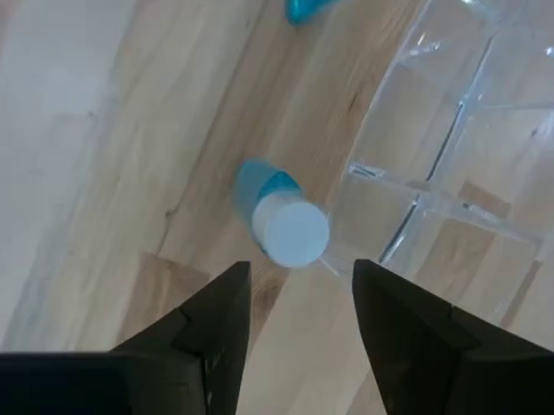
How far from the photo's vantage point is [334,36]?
202 mm

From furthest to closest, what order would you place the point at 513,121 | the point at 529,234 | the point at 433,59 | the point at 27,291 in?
the point at 529,234, the point at 513,121, the point at 433,59, the point at 27,291

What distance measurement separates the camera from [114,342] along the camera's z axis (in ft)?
0.675

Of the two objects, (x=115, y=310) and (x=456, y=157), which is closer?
(x=115, y=310)

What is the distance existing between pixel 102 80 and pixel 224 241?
102 millimetres

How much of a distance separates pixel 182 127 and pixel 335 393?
20.1 centimetres

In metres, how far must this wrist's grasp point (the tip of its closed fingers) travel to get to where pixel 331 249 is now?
0.123

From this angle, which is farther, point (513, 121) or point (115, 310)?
point (513, 121)

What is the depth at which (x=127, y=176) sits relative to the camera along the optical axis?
0.189 meters

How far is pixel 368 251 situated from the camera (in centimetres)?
23.7

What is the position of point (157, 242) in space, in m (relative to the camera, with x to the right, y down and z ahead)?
(-0.064, 0.019, 0.200)

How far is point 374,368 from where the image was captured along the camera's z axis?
0.297 ft

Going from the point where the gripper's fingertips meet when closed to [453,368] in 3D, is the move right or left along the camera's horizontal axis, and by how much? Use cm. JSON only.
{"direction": "right", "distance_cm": 1.9}

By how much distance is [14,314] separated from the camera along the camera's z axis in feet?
0.617

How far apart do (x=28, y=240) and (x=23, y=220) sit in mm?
10

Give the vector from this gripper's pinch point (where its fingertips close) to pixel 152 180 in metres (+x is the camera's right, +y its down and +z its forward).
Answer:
(-0.073, -0.034, 0.083)

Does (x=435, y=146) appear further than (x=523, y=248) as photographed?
No

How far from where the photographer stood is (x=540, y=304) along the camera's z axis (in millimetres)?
290

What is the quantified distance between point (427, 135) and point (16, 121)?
0.221 metres

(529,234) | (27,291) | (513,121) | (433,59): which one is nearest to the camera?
(27,291)

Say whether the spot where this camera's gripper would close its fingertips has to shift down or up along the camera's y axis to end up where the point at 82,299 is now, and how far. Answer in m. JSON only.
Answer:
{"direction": "down", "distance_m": 0.029}

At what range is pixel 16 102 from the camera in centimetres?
16.9

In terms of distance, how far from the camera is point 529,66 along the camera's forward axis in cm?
23.9

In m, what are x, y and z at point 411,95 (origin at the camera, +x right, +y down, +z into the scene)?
(0.079, -0.066, 0.222)

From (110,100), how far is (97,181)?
0.040m

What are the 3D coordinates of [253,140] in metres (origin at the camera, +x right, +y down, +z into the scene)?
(-0.013, -0.036, 0.202)

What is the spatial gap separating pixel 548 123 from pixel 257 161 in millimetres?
206
